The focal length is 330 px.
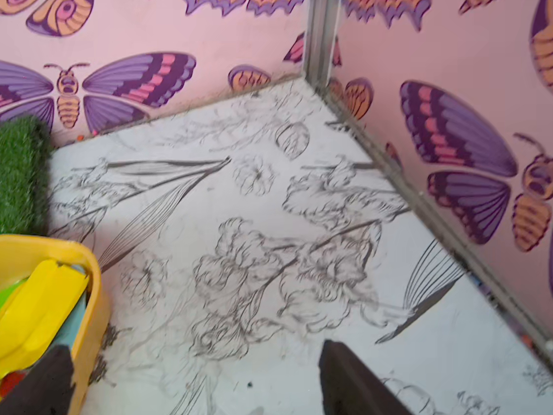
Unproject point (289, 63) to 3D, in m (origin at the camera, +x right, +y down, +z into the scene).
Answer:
(0.018, -0.227, 0.564)

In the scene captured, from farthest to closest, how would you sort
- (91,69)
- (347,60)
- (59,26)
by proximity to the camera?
(347,60)
(91,69)
(59,26)

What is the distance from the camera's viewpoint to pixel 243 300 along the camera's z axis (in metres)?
0.334

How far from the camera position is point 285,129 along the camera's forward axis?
1.557 ft

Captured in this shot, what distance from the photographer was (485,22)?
32.6 centimetres

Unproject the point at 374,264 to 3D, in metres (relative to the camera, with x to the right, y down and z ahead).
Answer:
(0.089, 0.050, 0.363)

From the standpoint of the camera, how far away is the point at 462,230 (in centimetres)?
43.3

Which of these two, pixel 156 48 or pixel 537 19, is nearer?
pixel 537 19

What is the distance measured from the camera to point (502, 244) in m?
0.393

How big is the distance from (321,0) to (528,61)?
0.281m

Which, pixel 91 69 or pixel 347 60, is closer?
pixel 91 69

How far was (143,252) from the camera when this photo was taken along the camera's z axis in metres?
0.357

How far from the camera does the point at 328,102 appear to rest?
512 millimetres

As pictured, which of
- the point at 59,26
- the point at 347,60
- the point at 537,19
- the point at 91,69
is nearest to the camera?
the point at 537,19

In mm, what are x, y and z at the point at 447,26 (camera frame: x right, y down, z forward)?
(160, -166, 359)

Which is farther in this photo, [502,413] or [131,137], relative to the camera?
[131,137]

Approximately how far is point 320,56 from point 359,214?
0.925 ft

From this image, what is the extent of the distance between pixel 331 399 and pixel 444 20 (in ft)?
1.214

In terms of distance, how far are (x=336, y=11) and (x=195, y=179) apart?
316 millimetres

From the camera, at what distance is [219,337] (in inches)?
12.33

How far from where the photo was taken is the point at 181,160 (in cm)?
43.8

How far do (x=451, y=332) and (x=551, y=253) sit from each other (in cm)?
10.8

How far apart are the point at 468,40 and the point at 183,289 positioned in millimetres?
348
